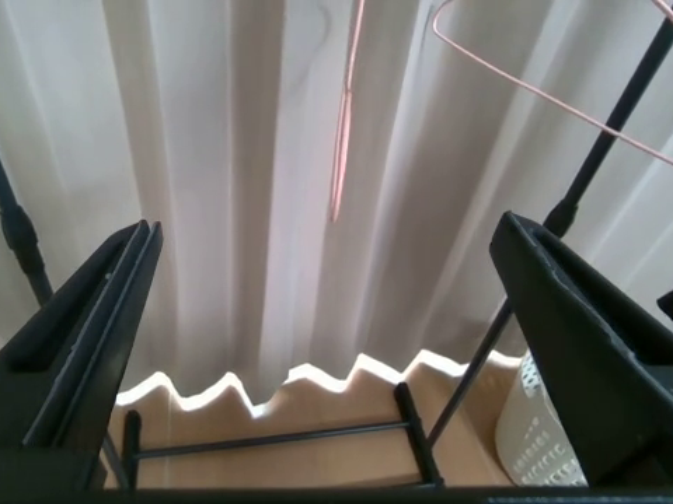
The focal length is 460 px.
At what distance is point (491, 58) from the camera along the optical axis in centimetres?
77.4

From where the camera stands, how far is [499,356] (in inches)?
59.13

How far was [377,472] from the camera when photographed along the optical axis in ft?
3.933

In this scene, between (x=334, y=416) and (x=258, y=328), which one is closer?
(x=258, y=328)

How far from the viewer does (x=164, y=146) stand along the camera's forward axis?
2.376 ft

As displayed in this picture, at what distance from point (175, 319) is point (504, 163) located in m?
0.786

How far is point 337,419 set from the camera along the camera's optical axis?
129.0cm

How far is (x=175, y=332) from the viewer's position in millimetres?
1037

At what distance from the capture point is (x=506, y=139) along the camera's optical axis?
888 millimetres

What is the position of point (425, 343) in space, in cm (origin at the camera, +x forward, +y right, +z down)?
(137.9, 25.9, 27.0)

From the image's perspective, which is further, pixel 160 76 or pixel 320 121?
pixel 320 121

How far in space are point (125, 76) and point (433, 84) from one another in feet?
1.676

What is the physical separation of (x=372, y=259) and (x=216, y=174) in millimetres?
394

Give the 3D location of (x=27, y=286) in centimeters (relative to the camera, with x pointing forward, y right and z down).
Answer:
(91.3, -66.1, 7.4)

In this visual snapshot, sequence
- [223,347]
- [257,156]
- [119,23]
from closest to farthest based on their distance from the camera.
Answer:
[119,23]
[257,156]
[223,347]

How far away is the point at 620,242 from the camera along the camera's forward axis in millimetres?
1193

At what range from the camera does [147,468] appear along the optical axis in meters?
1.106

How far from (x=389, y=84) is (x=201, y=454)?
39.16 inches

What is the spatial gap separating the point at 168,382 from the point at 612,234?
47.94 inches

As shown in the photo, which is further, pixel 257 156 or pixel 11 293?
pixel 11 293

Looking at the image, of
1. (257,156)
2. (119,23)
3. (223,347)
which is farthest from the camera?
(223,347)

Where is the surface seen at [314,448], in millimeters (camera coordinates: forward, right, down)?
(1218, -60, 526)

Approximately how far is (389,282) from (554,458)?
0.532 meters
